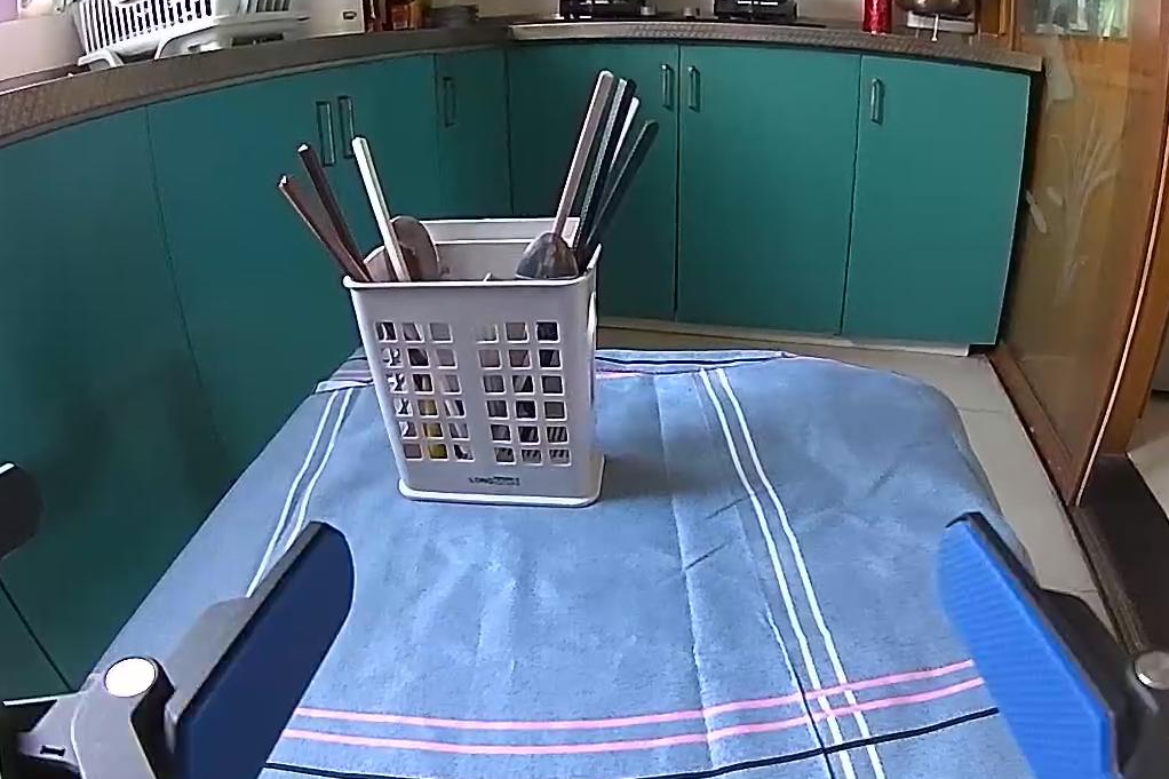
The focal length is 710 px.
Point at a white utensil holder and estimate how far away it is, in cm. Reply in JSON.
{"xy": [484, 370], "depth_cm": 39.3}
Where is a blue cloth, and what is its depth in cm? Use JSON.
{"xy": [688, 736], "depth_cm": 28.3}
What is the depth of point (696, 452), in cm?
49.1
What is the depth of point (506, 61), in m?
1.588
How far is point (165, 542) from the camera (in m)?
0.658
